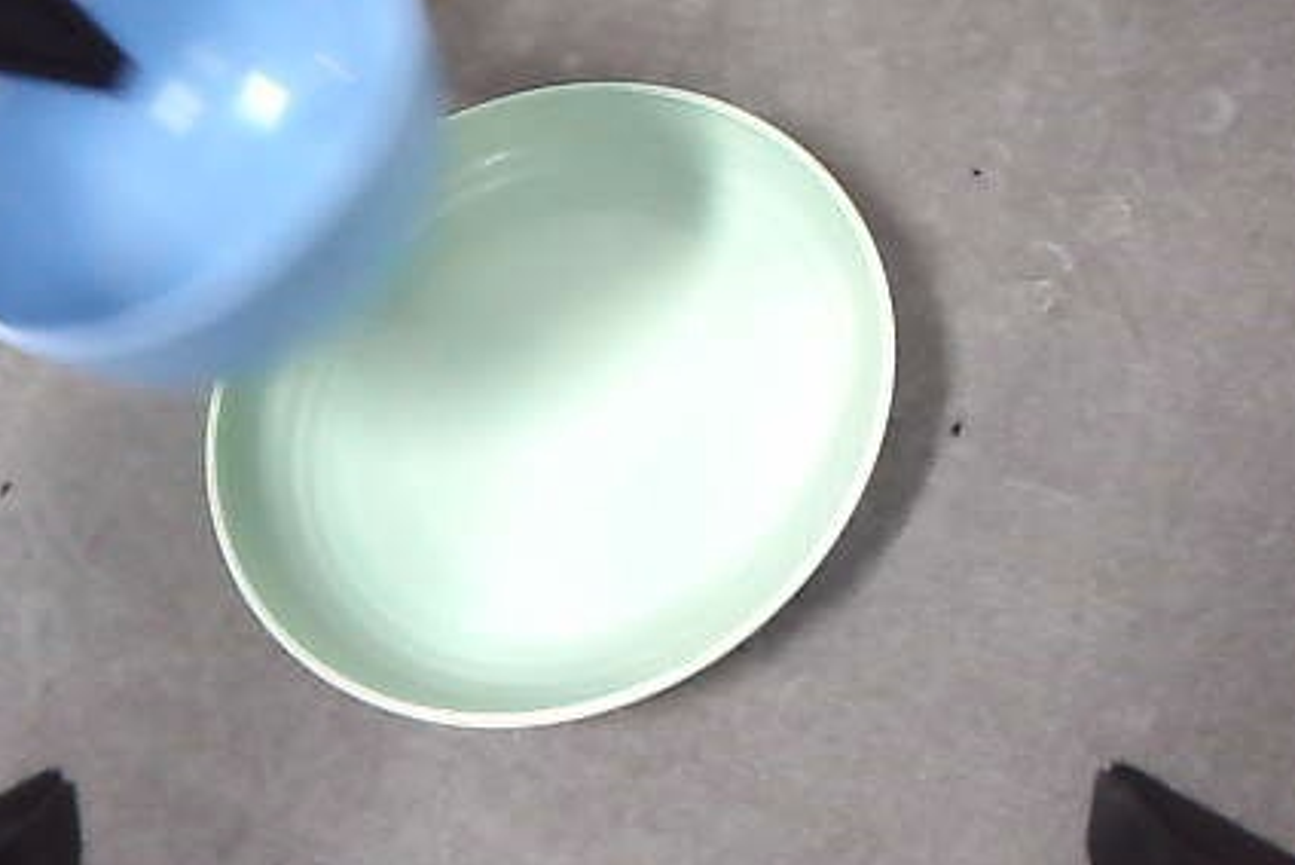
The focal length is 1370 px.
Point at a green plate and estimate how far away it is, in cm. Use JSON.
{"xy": [520, 499], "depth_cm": 39.2}
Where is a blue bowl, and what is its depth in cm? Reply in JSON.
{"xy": [181, 224], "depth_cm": 40.2}
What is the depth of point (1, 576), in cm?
43.7
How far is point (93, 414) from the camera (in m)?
0.454
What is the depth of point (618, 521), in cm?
38.2
